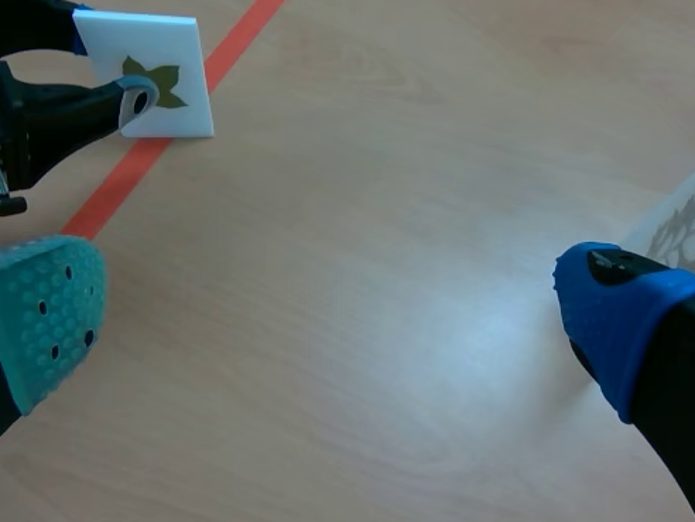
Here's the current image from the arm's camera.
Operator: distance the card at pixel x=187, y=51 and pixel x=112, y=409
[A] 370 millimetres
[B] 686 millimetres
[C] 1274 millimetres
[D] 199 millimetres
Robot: [D]
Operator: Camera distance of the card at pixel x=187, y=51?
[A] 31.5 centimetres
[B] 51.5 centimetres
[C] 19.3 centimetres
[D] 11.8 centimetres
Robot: [A]
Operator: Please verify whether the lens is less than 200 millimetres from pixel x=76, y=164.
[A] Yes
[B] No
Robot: [B]
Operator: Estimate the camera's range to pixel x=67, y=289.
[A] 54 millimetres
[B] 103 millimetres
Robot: [B]
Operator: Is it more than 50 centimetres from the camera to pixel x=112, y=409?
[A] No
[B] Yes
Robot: [A]
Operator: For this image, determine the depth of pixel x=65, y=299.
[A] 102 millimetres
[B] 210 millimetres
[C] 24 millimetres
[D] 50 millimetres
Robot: [A]
